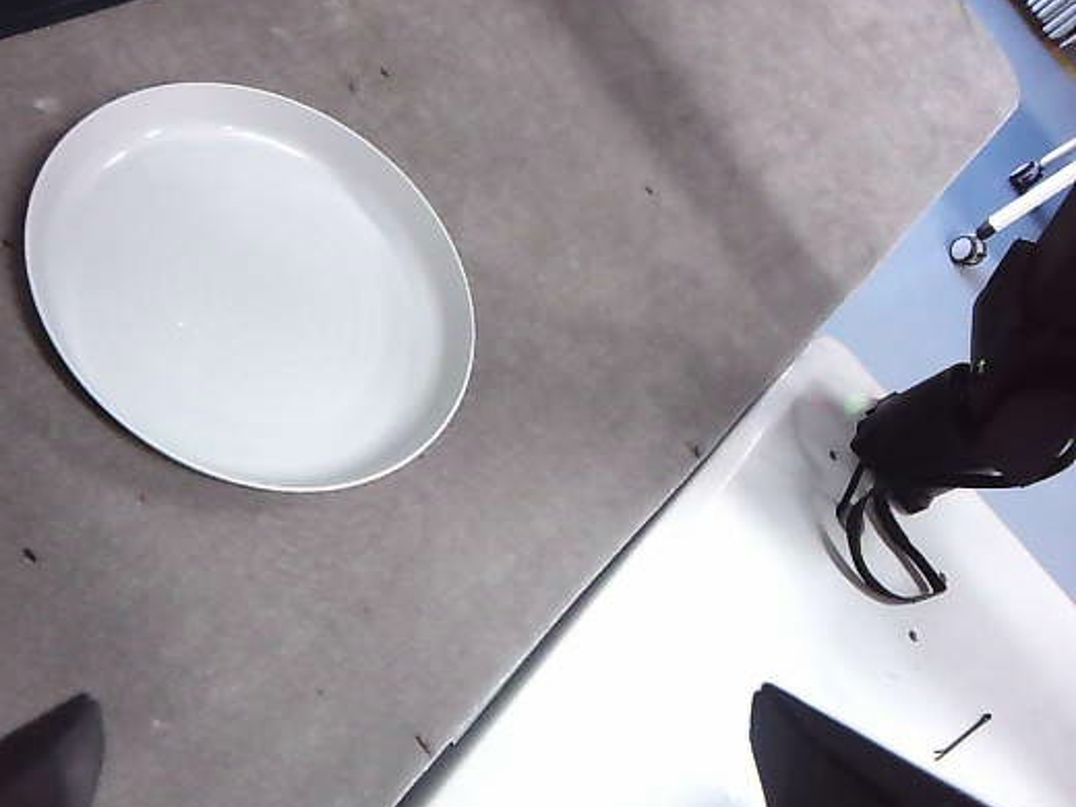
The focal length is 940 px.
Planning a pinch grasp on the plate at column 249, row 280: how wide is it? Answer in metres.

0.187 m

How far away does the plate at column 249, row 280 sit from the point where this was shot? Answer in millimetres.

396 mm

